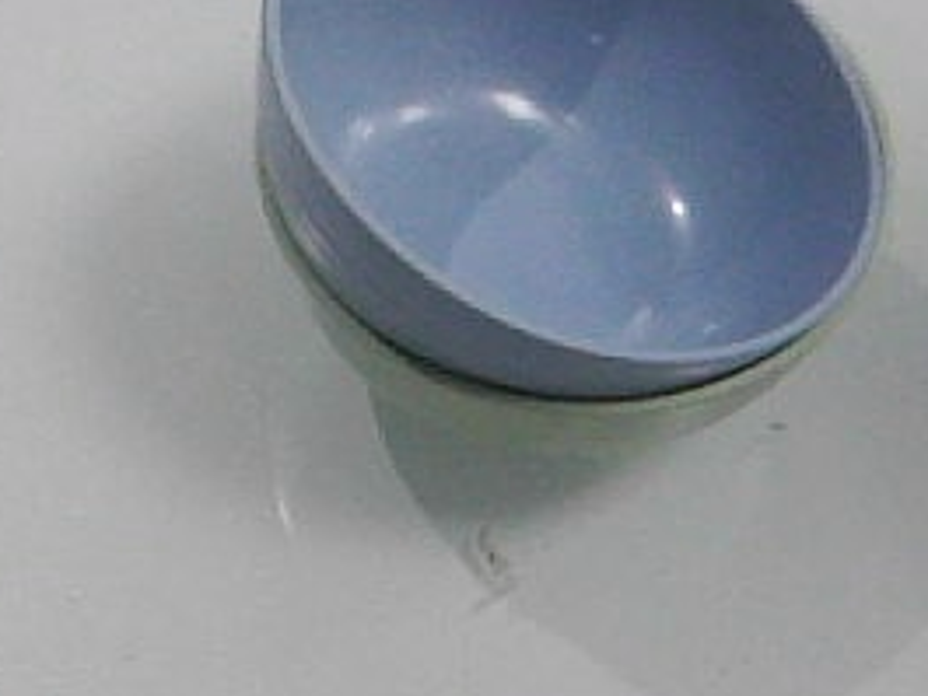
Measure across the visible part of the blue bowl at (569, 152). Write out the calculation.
Physical span ≈ 12.8 cm
Edge pixels: (260, 120), (873, 120)
Span in the image = 873 - 260 = 613 px
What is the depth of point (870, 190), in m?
0.34
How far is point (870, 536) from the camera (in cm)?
38.2
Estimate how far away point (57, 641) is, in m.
0.37
